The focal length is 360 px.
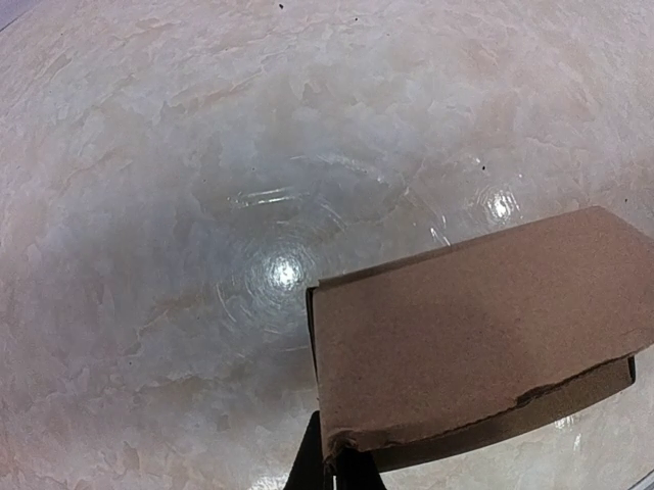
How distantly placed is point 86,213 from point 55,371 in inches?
4.76

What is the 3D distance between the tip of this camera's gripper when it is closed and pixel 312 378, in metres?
0.105

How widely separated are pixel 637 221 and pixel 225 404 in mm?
317

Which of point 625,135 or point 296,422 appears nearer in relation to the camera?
point 296,422

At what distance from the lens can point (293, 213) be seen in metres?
0.217

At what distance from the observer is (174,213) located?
0.730 ft

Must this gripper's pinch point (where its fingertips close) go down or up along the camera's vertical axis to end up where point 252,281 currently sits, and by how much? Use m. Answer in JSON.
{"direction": "up", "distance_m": 0.030}

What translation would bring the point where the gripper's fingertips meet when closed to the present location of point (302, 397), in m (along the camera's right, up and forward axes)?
(-0.015, -0.036, 0.099)

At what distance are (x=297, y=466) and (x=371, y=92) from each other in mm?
230

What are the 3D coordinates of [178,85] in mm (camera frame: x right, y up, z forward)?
(-117, 125, 246)

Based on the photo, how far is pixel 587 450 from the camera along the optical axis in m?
0.171

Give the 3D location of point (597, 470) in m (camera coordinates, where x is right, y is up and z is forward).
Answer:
(0.187, -0.156, 0.166)

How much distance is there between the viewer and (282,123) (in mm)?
232

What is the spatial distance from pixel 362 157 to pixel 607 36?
307 mm

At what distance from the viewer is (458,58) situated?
238mm

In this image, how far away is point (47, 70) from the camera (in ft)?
0.884

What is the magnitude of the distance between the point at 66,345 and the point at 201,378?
113 millimetres

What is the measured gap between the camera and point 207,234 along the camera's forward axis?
0.218 metres

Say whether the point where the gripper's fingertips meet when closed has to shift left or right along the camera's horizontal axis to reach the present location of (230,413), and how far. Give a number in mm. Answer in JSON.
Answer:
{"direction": "left", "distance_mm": 59}

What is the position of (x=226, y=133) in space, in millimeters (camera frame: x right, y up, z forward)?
(-70, 77, 233)

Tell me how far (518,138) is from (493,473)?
22.2 cm

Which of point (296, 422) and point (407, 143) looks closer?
point (296, 422)

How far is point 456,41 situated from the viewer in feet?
0.796

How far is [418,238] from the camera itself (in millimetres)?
210

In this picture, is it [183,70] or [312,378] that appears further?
[183,70]
